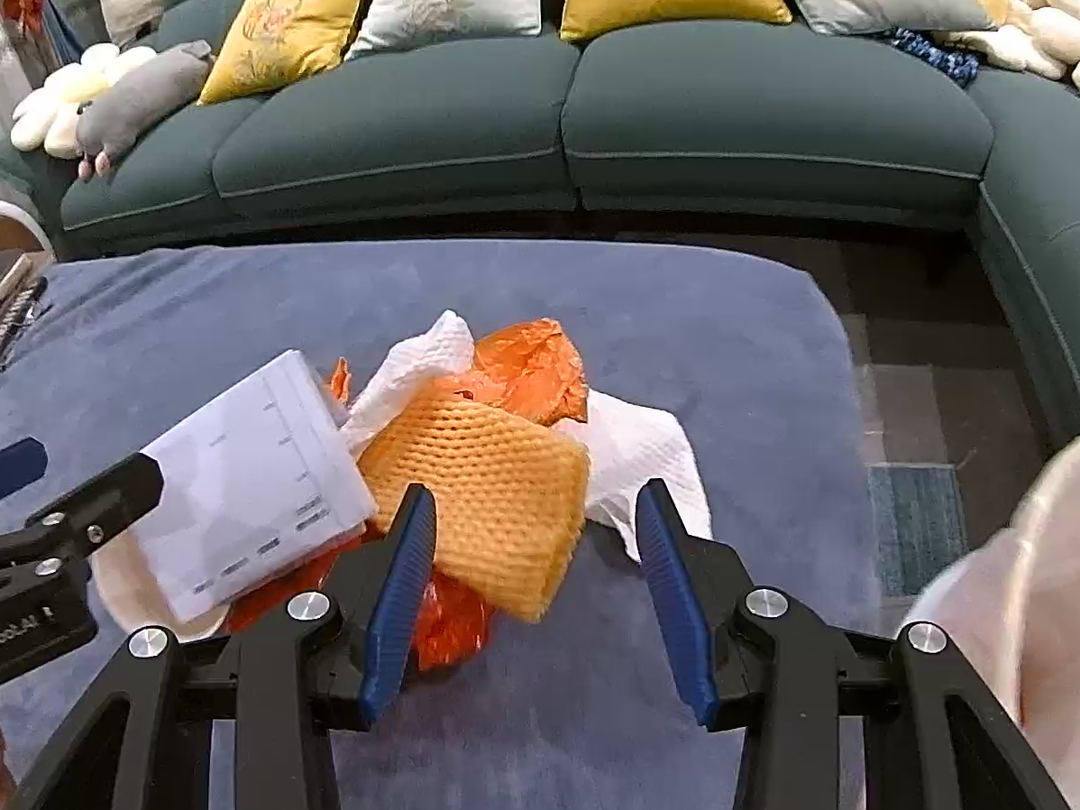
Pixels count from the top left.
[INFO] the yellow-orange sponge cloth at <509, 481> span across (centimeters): 6.4
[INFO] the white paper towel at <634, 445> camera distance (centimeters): 28.1
